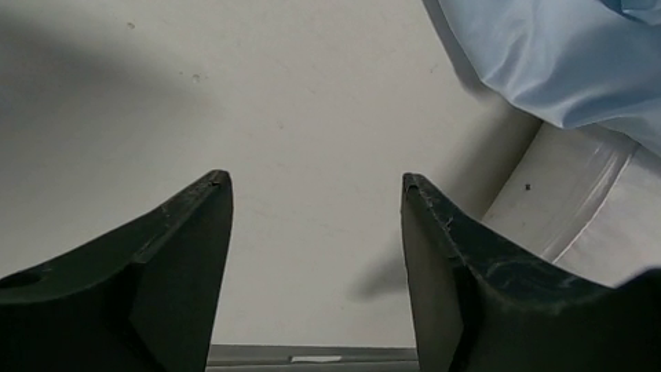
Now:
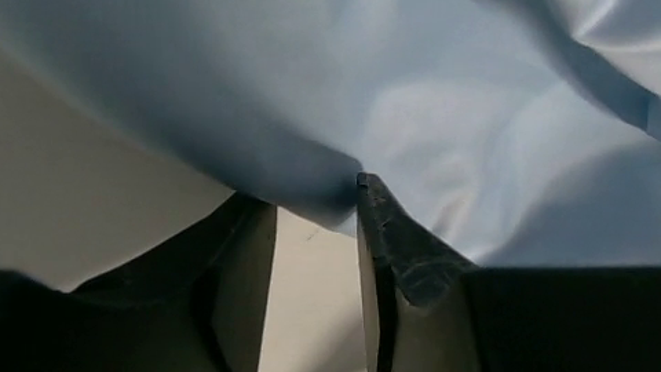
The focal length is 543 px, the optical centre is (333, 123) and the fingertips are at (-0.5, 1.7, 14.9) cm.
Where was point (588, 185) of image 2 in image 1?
[591, 43]
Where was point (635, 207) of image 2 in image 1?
[617, 53]
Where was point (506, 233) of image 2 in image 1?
[548, 72]
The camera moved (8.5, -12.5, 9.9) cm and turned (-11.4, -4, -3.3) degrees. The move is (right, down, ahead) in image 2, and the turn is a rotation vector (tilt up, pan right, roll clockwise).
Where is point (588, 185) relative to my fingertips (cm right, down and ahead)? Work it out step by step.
Same point in image 1: (591, 43)
Lens distortion: small
Without the rotation = (591, 43) rotated by (11.4, 4, 3.3) degrees = (662, -60)
Disparity in y = -60 − 185 = -245 px
Pixels from centre = -60 − 123 = -183 px
Depth = (focal length × move down − pixels from centre × move ahead) / disparity = (543 × (-12.5) − (-183) × 9.9) / (-245) = (-6787.5 − (-1811.7)) / (-245) = -4975.8 / (-245) = 20.3 cm
Right of the camera = (x − centre x) × depth / focal length = (588 − 333) × 20.3 / 543 = 9.5 cm
Down from the camera = (y − centre y) × depth / focal length = (185 − 123) × 20.3 / 543 = 2.3 cm
Offset = (right, down, depth) − fingertips = (9.5, 2.3, 20.3) − (-0.5, 1.7, 14.9) = (10.0, 0.6, 5.4) cm
Between the fingers? no
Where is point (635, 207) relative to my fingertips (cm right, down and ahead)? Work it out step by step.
Same point in image 1: (617, 53)
Lens distortion: small
Without the rotation = (617, 53) rotated by (11.4, 4, 3.3) degrees = (689, -47)
Disparity in y = -47 − 207 = -254 px
Pixels from centre = -47 − 123 = -170 px
Depth = (focal length × move down − pixels from centre × move ahead) / disparity = (543 × (-12.5) − (-170) × 9.9) / (-254) = (-6787.5 − (-1683)) / (-254) = -5104.5 / (-254) = 20.1 cm
Right of the camera = (x − centre x) × depth / focal length = (635 − 333) × 20.1 / 543 = 11.2 cm
Down from the camera = (y − centre y) × depth / focal length = (207 − 123) × 20.1 / 543 = 3.1 cm
Offset = (right, down, depth) − fingertips = (11.2, 3.1, 20.1) − (-0.5, 1.7, 14.9) = (11.7, 1.4, 5.2) cm
Between the fingers? no
